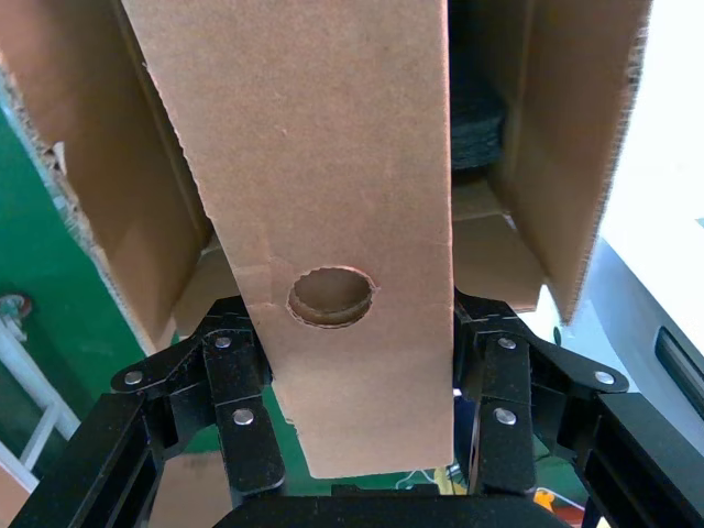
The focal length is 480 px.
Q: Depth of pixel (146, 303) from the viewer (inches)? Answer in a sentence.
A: Pixel (146, 303) has a depth from the camera of 12.2 in.
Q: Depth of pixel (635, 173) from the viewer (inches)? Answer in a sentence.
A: Pixel (635, 173) has a depth from the camera of 32.8 in.
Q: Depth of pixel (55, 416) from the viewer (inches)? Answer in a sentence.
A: Pixel (55, 416) has a depth from the camera of 54.3 in.
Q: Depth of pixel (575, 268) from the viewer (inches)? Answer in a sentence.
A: Pixel (575, 268) has a depth from the camera of 11.6 in.
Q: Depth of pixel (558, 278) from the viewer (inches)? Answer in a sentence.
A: Pixel (558, 278) has a depth from the camera of 12.6 in.
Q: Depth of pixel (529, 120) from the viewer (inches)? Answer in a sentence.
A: Pixel (529, 120) has a depth from the camera of 13.7 in.
